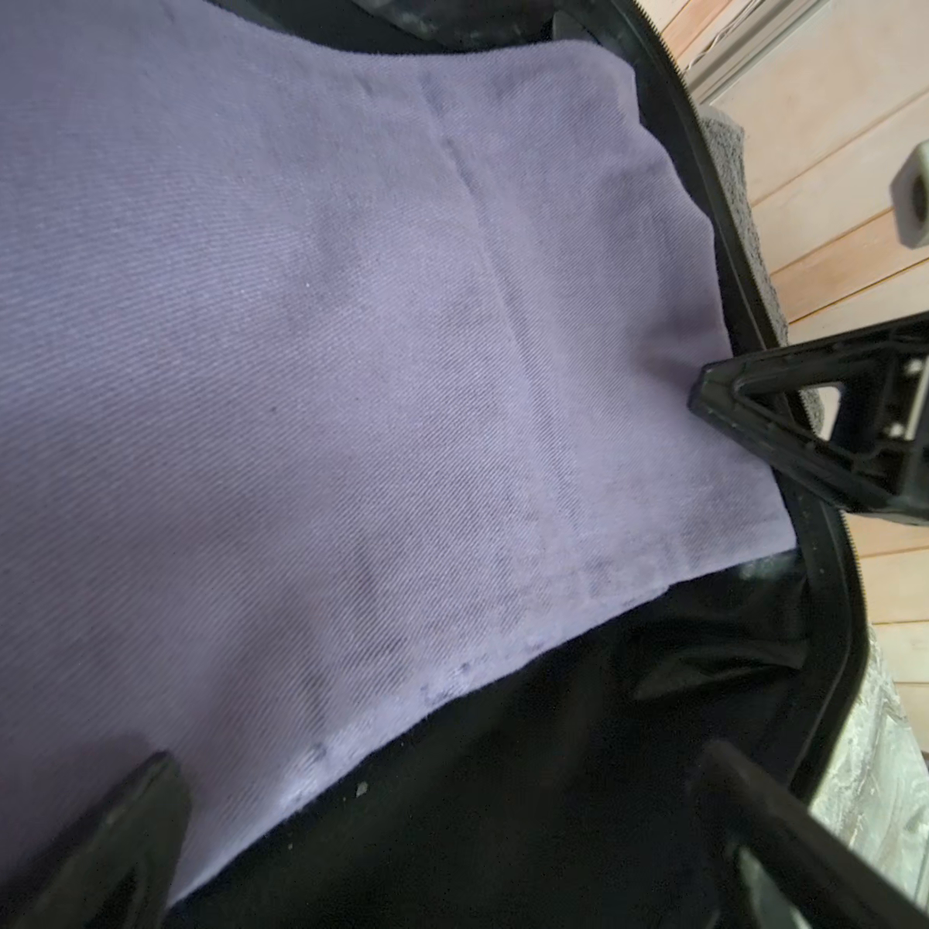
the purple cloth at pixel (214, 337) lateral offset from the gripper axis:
2.0 inches to the left.
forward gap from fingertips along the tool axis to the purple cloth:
2.3 inches.
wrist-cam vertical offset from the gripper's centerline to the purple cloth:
2.4 inches up.
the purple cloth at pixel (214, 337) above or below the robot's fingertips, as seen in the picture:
Above.
